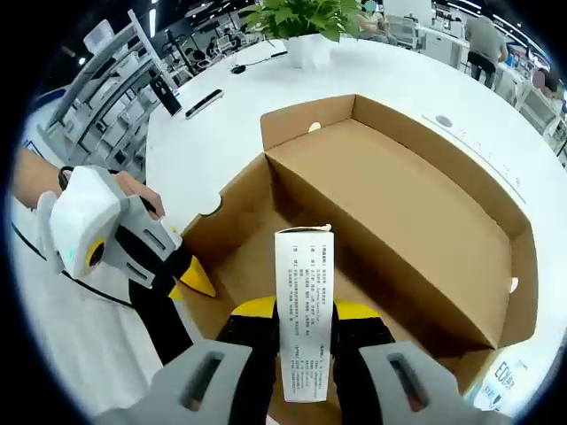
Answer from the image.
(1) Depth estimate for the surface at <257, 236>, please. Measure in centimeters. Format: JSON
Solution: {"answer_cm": 19.8}
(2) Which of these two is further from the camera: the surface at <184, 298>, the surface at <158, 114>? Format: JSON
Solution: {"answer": "surface at <158, 114>"}
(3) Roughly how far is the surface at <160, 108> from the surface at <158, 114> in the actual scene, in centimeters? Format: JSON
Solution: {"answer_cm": 5.1}
